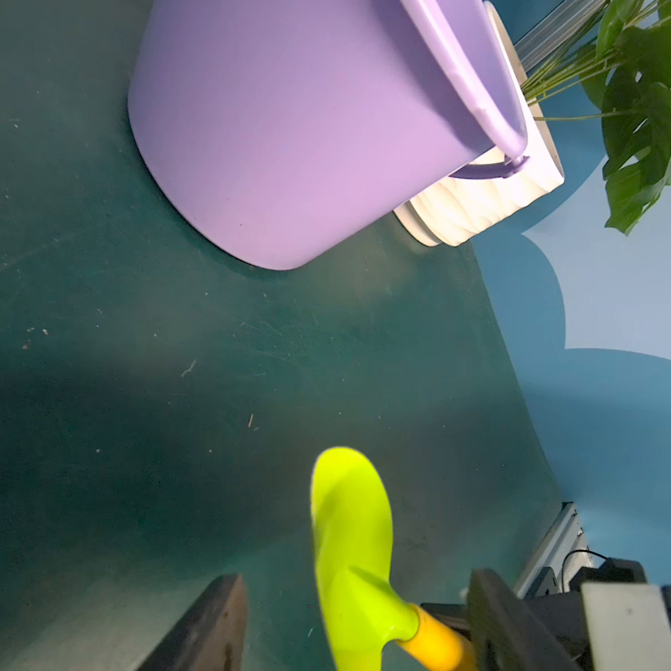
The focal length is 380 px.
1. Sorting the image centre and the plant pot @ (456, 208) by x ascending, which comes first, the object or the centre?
The centre.
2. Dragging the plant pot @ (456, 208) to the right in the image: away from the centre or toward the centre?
Away from the centre.
